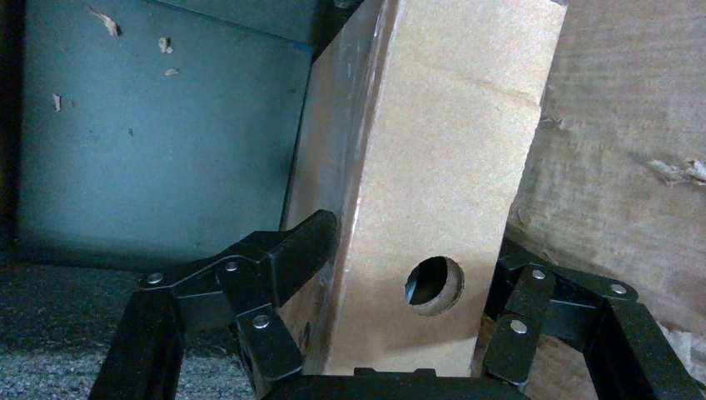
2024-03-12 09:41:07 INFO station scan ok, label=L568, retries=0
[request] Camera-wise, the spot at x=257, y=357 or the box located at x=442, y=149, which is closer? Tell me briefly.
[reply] Going with the spot at x=257, y=357.
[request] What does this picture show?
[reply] A black two-fingered gripper is positioned around a brown cardboard box with a round hole in it, with a dark bluish-green surface on one side and worn brown material on the other.
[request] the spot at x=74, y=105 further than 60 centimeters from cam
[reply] no
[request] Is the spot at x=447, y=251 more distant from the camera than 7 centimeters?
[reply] yes
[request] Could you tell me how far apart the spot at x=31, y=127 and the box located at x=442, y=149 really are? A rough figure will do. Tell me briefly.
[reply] About 28 centimeters, straight-line.
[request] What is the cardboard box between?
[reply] The cardboard box is between the two black gripper fingers.
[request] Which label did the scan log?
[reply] The scan logged label L568.
